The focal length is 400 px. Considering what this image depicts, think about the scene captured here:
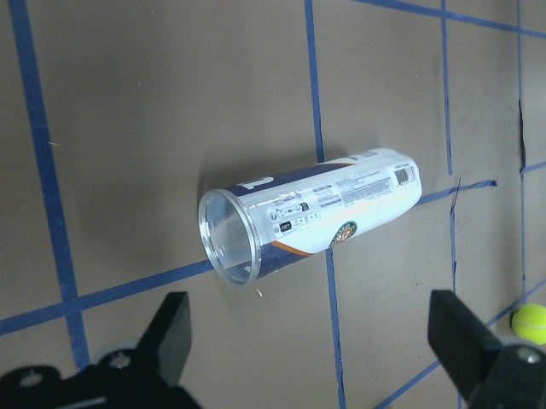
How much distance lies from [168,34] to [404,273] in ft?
1.235

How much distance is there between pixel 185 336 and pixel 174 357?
14mm

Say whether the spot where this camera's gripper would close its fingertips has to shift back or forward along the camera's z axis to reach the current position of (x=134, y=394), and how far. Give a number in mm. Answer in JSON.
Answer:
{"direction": "back", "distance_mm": 74}

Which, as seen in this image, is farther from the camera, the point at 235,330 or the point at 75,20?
the point at 235,330

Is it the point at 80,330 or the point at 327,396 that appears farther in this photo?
the point at 327,396

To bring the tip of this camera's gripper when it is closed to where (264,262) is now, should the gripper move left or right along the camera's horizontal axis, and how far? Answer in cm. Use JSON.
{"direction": "left", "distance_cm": 2.2}

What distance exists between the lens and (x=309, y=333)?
0.400 m

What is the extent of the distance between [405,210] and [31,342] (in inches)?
12.33

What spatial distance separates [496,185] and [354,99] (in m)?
0.351

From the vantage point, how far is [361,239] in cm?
44.1

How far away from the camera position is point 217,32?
31.8 cm

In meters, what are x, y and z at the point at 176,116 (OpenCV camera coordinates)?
(-0.078, -0.066, 0.302)

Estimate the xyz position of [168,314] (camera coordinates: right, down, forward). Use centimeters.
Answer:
(-3.5, 3.5, 12.6)

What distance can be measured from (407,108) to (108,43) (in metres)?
0.340

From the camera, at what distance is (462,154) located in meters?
0.564

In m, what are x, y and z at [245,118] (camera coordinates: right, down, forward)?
(-0.029, -0.072, 0.339)

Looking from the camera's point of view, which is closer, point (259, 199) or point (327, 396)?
point (259, 199)

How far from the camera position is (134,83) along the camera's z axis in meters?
0.282

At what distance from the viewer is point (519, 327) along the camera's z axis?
66.6 centimetres

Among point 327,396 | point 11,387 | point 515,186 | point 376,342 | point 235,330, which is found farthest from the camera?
point 515,186

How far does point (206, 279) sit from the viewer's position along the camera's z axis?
1.068 feet

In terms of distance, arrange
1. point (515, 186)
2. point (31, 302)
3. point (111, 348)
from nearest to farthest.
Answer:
point (31, 302) < point (111, 348) < point (515, 186)

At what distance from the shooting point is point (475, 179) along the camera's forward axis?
591mm

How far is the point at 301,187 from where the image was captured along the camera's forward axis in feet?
0.974

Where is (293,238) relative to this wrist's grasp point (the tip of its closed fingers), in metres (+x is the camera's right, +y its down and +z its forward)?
(-0.002, -0.014, 0.123)

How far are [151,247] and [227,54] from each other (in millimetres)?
166

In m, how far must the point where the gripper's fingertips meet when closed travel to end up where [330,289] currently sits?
0.265
